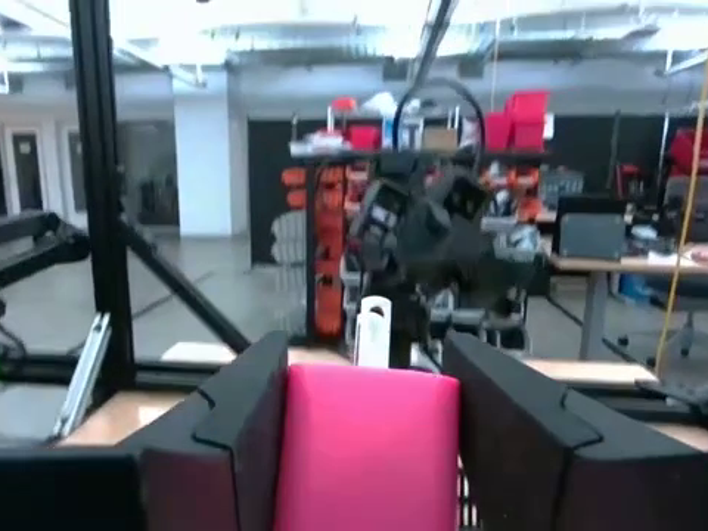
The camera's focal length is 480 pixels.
Question: Can you tell if the small red block seen at (366, 444) is closer to the camera than the spot at (311, 55)?
Answer: Yes.

Question: Would the spot at (424, 419) be more than 0.1 feet from the camera in this shot?
Answer: Yes.

Question: Say how much deeper the spot at (418, 33) sits than the spot at (618, 322). Answer in feet. Tell me briefly.
Answer: Roughly 4.2 feet.

Question: how far away is the spot at (235, 22) from the camera in this shot
Answer in feet. Answer in a sentence.
Answer: That's 14.4 feet.

